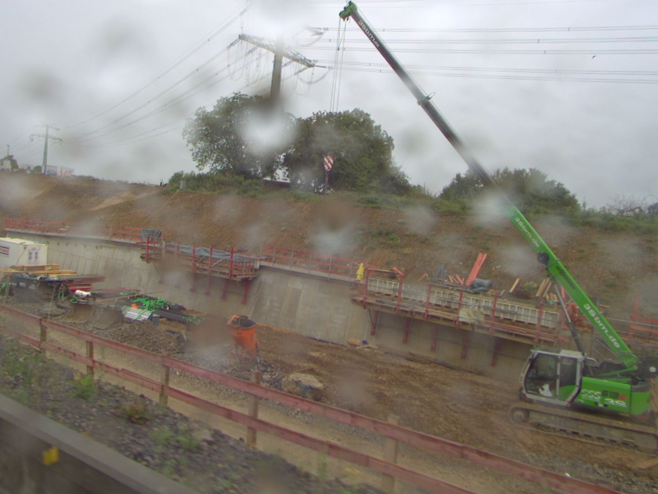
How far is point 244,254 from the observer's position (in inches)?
1533

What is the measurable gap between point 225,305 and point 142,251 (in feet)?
37.6

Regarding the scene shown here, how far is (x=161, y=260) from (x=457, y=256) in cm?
2275

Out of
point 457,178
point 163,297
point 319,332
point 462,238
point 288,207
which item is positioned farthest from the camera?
point 457,178

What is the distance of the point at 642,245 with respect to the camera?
33982 mm

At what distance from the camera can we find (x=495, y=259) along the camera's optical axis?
115ft

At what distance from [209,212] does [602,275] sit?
3522 centimetres

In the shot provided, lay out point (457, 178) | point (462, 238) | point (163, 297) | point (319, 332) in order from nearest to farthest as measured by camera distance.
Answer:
point (319, 332)
point (462, 238)
point (163, 297)
point (457, 178)

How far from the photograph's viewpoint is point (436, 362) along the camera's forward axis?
29.4 meters

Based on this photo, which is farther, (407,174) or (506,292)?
(407,174)

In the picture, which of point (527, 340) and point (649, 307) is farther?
point (649, 307)

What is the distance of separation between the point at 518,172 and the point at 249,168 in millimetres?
34928

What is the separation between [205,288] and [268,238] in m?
6.98

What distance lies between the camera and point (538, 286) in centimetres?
3171

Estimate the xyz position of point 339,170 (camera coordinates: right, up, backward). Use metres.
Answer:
(1.22, 9.01, -62.15)

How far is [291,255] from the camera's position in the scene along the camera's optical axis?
39918 millimetres

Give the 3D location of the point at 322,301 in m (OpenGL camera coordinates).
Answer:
(-0.47, -3.59, -34.56)

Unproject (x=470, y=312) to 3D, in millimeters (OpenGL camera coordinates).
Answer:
(7401, -3345, -27472)

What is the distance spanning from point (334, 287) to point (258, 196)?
2088 centimetres

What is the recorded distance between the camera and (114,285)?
1506 inches

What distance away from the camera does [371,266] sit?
3669 cm

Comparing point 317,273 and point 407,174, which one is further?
point 407,174

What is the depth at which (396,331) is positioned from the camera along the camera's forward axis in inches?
1251
